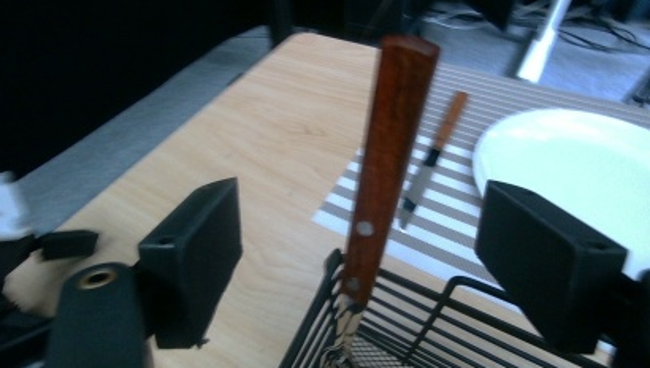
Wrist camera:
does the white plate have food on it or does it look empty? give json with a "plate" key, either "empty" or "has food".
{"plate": "empty"}
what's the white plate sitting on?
a striped placemat
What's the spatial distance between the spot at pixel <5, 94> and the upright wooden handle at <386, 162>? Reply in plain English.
A string stretched from the spot at pixel <5, 94> to the upright wooden handle at <386, 162> would measure 115.9 centimetres.
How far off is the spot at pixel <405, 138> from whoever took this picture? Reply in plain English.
From the lens, the spot at pixel <405, 138> is about 10.2 centimetres away.
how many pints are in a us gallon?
8 pints
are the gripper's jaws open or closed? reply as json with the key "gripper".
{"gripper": "open"}
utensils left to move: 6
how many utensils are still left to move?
6 utensils
